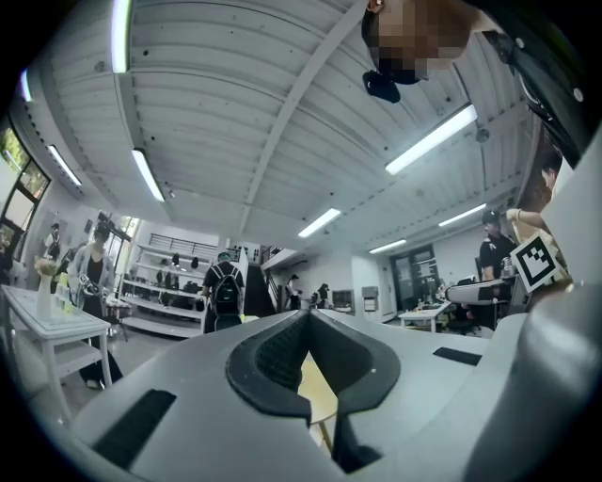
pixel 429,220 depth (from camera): 3.1 meters.
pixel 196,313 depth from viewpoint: 2.4 meters.
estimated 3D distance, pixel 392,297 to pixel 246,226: 5.8 meters.
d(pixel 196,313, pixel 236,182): 2.8 meters.
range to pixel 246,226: 3.6 meters.
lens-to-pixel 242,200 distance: 2.6 meters.
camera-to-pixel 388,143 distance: 1.5 meters.
